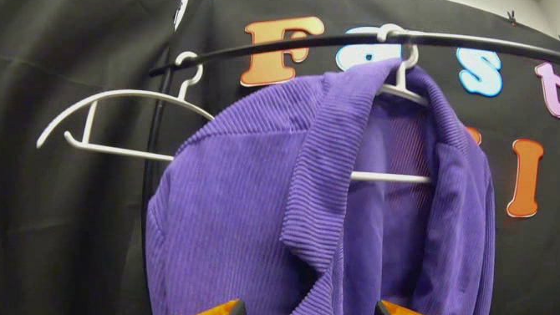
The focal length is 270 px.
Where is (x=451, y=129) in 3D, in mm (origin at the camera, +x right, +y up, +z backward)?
(160, 34, -213)

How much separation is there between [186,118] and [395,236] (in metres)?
0.804

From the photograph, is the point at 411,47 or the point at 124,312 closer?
the point at 411,47

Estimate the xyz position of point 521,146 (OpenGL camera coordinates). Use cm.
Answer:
(73.8, 5.9, -57.3)

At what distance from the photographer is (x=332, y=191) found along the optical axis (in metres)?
0.167

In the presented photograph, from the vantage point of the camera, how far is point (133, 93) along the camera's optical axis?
0.942 feet

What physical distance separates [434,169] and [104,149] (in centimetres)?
35.6

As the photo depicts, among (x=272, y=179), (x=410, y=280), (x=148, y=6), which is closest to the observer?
(x=272, y=179)

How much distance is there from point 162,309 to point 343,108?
0.193 m

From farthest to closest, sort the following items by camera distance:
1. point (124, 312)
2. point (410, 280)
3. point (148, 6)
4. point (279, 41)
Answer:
point (148, 6) > point (124, 312) > point (279, 41) > point (410, 280)

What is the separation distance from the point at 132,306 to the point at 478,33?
62.55 inches

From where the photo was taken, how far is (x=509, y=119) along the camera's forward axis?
605mm

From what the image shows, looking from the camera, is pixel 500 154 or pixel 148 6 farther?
pixel 148 6

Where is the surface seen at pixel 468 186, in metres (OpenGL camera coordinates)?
(0.174, -0.028, -0.202)

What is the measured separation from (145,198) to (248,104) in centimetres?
27.8

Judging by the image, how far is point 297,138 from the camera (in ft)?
0.606

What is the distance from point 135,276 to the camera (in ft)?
2.098

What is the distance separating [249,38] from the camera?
879mm

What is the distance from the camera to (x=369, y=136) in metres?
0.242

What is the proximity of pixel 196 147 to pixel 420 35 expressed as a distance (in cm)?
25.6

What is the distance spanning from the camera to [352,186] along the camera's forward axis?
0.233m

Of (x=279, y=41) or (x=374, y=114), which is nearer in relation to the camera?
(x=374, y=114)

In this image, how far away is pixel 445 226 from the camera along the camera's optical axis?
0.198m
